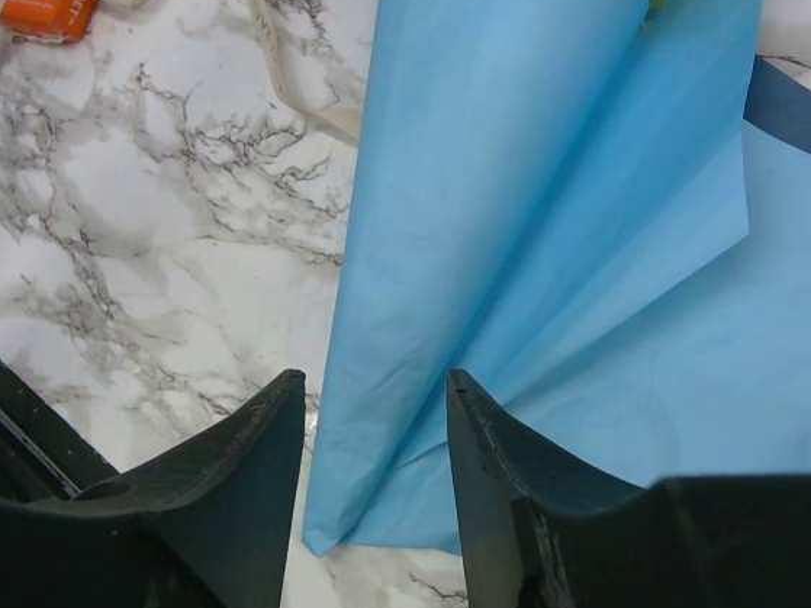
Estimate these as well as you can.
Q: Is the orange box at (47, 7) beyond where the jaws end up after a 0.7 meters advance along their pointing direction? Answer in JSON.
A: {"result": false}
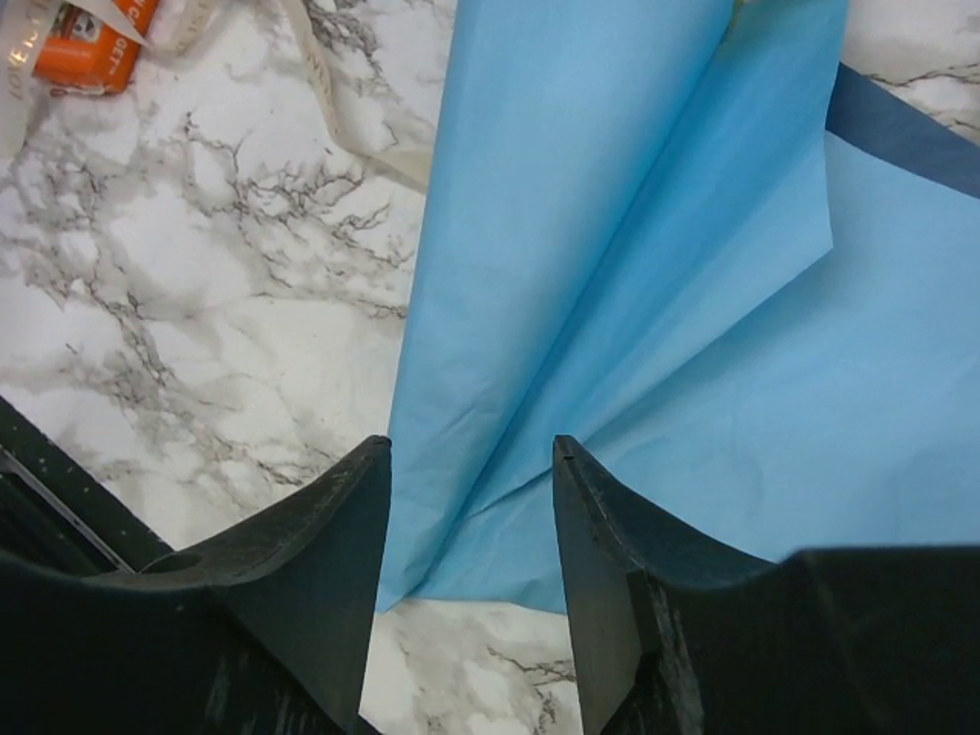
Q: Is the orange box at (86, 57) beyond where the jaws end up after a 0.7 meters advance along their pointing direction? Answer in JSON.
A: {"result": false}
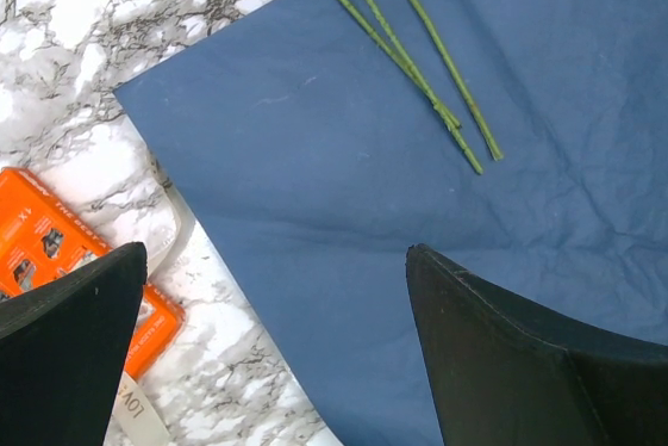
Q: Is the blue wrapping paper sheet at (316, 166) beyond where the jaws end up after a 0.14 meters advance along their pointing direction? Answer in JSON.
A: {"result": true}
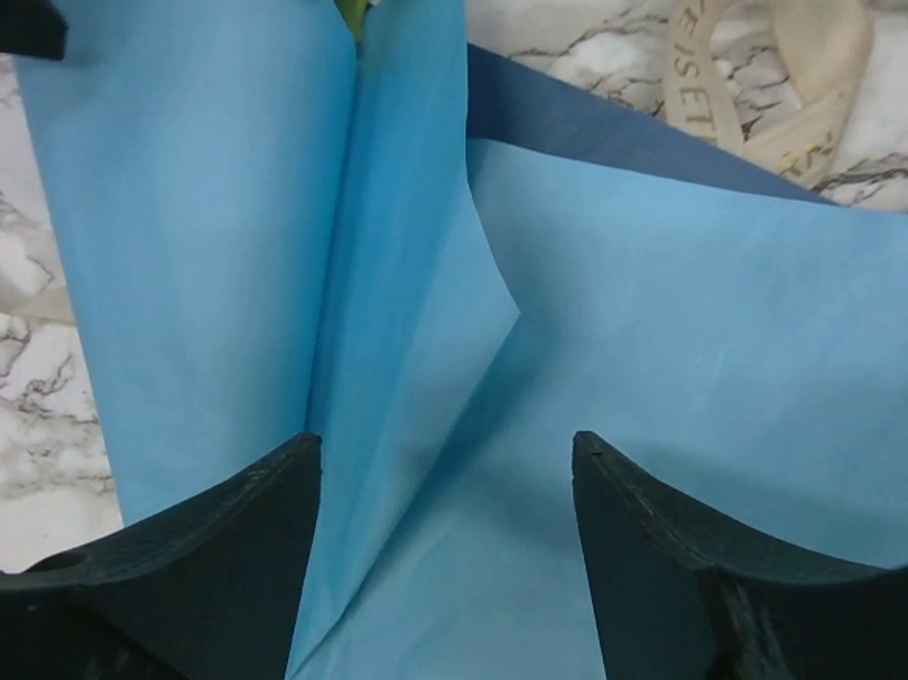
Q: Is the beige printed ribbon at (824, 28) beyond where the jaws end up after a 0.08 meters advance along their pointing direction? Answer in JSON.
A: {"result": true}
